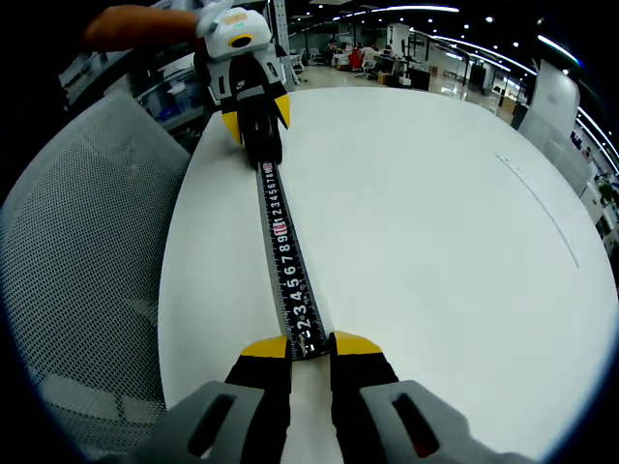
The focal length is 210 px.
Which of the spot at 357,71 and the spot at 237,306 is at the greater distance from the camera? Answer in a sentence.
The farther one is the spot at 357,71.
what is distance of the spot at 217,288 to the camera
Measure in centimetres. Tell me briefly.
About 15.1 centimeters from the camera.
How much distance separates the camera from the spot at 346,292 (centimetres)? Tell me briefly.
Estimated at 14.5 centimeters.
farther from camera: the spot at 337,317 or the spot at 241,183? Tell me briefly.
Probably the spot at 241,183.
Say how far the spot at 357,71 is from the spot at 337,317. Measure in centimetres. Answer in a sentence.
The distance is about 544.1 centimeters.
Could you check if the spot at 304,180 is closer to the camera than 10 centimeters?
No.
